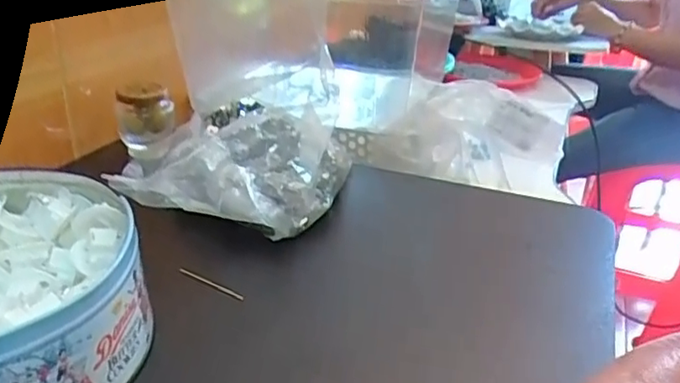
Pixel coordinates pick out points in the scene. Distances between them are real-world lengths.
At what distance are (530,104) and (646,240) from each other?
1017 millimetres

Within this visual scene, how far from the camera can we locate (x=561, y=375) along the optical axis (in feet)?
1.602

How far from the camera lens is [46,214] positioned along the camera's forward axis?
0.371m

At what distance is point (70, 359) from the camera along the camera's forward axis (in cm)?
28.3

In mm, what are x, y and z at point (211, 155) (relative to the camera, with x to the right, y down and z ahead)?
(-85, -23, 393)

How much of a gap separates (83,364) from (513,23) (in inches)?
48.97

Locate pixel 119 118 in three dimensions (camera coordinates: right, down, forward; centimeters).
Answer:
(-22.0, -7.3, 59.9)

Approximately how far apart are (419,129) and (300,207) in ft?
0.694

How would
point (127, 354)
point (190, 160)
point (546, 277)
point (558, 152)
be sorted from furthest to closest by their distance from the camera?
point (558, 152)
point (546, 277)
point (190, 160)
point (127, 354)

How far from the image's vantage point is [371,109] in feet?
3.268

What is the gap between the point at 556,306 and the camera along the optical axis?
0.475 metres

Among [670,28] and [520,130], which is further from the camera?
[670,28]

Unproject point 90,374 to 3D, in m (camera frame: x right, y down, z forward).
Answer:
(-0.124, 0.090, 0.297)

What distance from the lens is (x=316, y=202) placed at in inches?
19.45

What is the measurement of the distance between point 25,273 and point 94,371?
0.290ft

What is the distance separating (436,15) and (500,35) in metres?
0.166

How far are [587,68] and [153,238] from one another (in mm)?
1372

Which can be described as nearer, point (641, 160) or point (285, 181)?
point (285, 181)

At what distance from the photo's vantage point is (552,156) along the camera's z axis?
2.301ft

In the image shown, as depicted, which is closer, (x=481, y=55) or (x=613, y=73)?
(x=481, y=55)

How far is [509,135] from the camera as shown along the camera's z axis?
70.6 centimetres

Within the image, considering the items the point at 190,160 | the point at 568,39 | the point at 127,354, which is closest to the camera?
the point at 127,354

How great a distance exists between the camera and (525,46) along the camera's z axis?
136.1 centimetres
